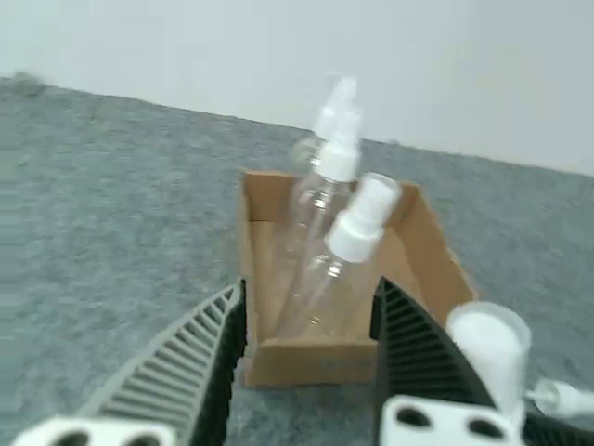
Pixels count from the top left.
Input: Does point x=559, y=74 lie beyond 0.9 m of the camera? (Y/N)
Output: N.
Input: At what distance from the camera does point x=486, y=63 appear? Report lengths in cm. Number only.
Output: 50.9
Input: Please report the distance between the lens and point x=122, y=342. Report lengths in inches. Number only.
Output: 12.0
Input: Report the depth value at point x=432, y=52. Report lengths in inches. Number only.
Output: 19.7
